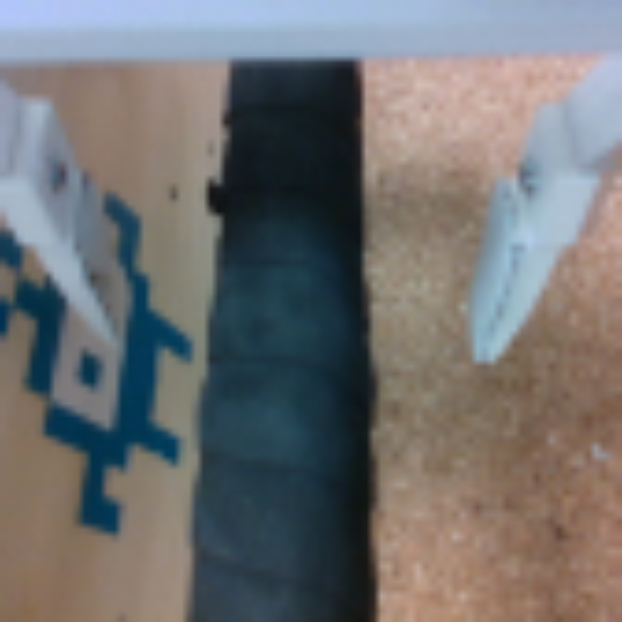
range to pixel (433, 285): 29.4 centimetres
range to pixel (603, 529): 24.1 centimetres
range to pixel (447, 203): 30.3 centimetres
